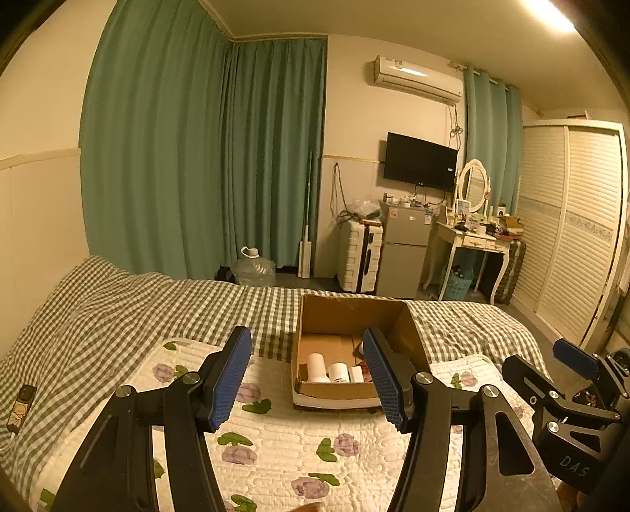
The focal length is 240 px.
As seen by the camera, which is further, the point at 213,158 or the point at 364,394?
the point at 213,158

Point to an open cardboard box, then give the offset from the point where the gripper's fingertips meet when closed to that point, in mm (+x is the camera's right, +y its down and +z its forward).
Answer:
(347, 311), offset (83, 49, 346)

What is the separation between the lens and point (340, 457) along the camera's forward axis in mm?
289

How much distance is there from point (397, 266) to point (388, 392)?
194.8 cm

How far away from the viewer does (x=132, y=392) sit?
64mm

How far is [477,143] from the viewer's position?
5.567 ft

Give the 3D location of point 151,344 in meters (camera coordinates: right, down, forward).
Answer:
(-0.315, 0.151, 0.406)

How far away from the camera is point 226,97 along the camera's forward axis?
172.3cm

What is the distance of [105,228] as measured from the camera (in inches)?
31.89

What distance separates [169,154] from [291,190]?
1.198 m

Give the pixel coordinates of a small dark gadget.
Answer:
(20,408)

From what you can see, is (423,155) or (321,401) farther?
(423,155)

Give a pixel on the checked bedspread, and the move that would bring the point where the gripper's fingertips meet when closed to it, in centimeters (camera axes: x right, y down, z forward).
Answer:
(138, 299), offset (-44.2, 4.5, 39.9)

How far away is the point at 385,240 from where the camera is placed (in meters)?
1.808

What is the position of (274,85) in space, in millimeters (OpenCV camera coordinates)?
(-289, -1704, 1754)

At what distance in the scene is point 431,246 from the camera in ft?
6.846

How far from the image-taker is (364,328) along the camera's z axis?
0.504m

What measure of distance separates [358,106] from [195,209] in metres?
1.644

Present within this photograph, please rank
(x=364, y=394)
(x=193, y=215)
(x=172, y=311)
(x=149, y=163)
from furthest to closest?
1. (x=193, y=215)
2. (x=149, y=163)
3. (x=172, y=311)
4. (x=364, y=394)

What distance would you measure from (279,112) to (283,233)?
3.781 ft
